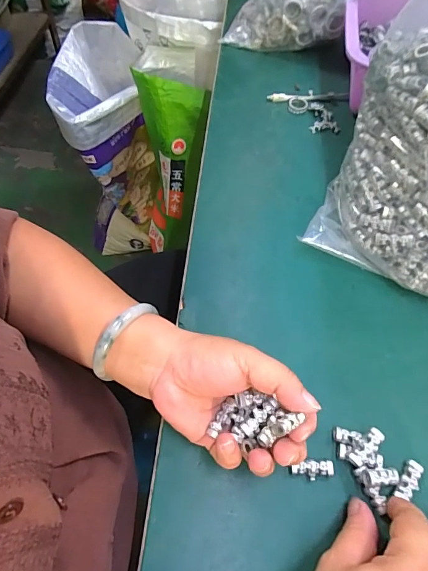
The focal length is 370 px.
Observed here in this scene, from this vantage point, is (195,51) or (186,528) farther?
(195,51)

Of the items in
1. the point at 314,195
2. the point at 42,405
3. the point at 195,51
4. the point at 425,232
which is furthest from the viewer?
the point at 195,51

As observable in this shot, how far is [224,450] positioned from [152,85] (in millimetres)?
598

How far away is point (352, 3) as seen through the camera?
441 mm

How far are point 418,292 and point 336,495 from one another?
0.19 metres

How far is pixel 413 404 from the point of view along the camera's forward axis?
31.7 cm

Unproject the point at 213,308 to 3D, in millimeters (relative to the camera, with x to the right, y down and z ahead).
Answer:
(-3, 21, 342)

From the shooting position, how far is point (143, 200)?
0.97 metres

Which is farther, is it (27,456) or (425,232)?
(425,232)

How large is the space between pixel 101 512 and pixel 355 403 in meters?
0.21

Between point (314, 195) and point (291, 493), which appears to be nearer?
point (291, 493)

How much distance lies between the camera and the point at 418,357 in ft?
1.10

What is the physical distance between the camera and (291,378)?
243 mm

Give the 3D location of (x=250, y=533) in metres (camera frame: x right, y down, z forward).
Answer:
(0.023, 0.169, 0.265)

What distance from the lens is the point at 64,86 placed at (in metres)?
0.75

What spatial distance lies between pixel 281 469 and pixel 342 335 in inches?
4.84

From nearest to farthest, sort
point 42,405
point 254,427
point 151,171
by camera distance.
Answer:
point 42,405 < point 254,427 < point 151,171

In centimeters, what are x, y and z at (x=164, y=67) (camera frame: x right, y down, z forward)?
(-10.2, -43.4, 72.0)

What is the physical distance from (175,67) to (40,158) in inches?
33.88

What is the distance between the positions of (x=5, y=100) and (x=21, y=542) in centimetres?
177.7

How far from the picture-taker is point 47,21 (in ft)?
4.72

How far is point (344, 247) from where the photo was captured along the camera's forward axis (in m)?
0.38

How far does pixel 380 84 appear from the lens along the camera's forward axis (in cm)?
32.3
